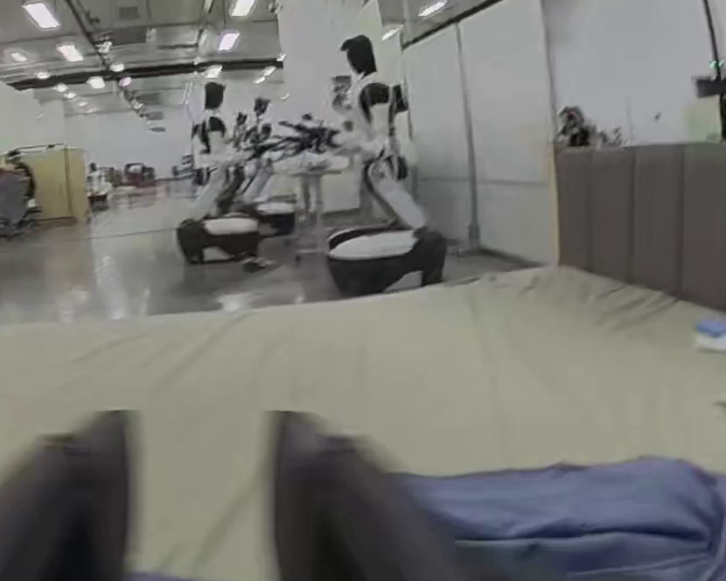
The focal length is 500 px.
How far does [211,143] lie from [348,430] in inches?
144.09

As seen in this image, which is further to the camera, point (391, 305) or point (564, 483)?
point (391, 305)

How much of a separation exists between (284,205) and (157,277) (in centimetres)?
208.3

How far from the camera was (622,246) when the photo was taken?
124.2cm

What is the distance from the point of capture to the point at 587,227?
1.365 m

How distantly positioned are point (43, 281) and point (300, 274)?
2282mm

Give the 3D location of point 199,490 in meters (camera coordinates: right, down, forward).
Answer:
(-0.169, 0.232, 0.520)

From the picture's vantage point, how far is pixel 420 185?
4.659 metres

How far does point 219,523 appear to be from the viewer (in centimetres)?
47.1

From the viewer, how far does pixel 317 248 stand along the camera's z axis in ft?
14.797

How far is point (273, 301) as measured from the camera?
3020 millimetres

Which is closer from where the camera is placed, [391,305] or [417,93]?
[391,305]

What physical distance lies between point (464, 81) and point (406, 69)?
100.5cm

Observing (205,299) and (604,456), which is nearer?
(604,456)

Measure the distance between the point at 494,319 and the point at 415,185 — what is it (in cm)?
382.5

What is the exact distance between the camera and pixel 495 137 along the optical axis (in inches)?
136.44

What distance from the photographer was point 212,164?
3878mm

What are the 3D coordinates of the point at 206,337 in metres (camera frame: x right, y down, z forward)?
(-0.326, 0.105, 1.024)

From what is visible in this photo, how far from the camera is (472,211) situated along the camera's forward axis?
3.934m

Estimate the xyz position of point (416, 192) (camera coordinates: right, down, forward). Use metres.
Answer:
(0.538, -0.917, 4.787)

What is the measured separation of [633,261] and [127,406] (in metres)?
1.206

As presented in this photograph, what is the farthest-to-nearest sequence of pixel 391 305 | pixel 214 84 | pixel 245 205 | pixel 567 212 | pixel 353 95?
pixel 245 205
pixel 214 84
pixel 353 95
pixel 567 212
pixel 391 305

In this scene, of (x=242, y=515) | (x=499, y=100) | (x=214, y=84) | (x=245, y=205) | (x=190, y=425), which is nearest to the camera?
(x=242, y=515)
